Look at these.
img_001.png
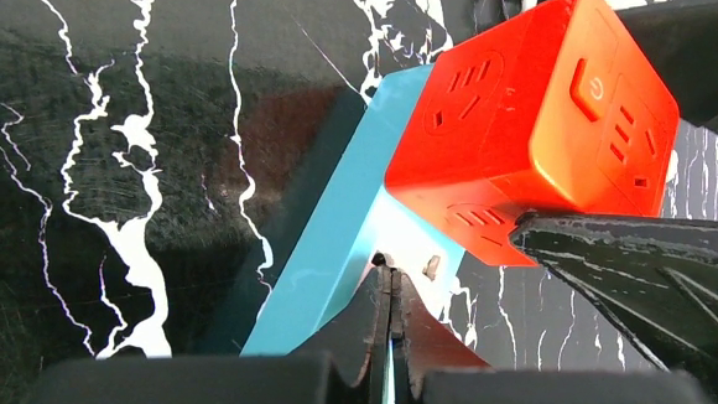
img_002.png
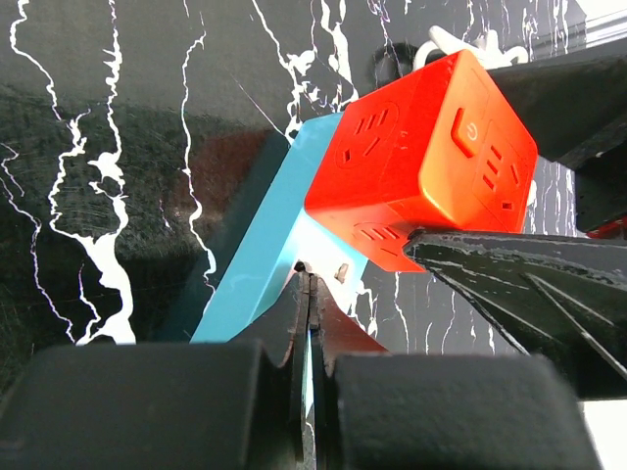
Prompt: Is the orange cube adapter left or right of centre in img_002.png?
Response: right

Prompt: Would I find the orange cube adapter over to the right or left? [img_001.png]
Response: right

